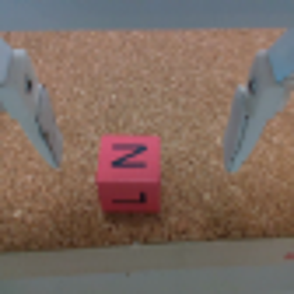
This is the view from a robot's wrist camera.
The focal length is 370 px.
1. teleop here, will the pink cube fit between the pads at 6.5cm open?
Yes.
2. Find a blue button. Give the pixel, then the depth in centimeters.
I don't see a blue button.
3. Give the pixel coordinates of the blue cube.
This photo doesn't show any blue cube.
